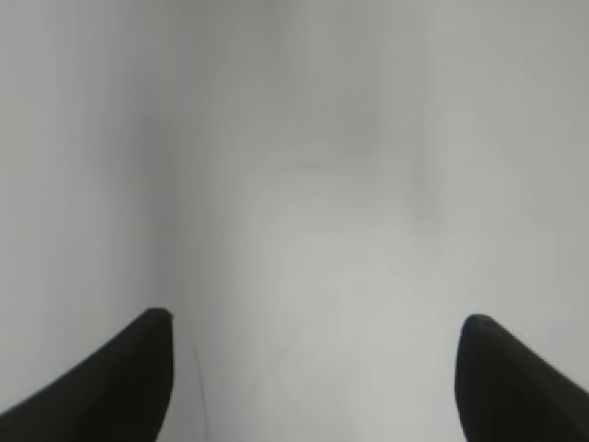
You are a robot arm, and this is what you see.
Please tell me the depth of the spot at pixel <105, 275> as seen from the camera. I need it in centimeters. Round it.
26 cm
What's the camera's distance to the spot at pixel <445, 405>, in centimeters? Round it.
26 cm
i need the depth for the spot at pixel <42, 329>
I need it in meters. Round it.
0.27 m
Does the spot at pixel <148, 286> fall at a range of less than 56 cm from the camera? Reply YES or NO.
YES
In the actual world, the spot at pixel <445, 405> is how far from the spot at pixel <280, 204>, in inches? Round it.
5 in
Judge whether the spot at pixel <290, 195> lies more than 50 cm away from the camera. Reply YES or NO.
NO
